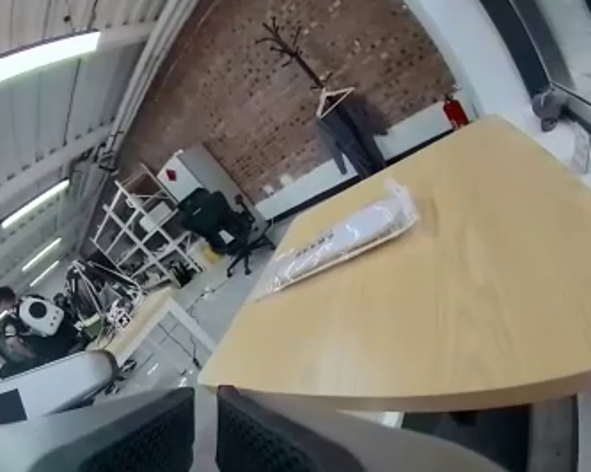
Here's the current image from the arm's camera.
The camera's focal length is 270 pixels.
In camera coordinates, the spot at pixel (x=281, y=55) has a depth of 2.40 meters.
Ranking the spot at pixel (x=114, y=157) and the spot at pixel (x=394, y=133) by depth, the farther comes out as the spot at pixel (x=114, y=157).
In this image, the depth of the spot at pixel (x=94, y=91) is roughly 2.52 meters.
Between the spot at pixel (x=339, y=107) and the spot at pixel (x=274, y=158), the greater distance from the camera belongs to the spot at pixel (x=274, y=158).
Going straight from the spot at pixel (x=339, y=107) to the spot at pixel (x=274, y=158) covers 1.04 meters.
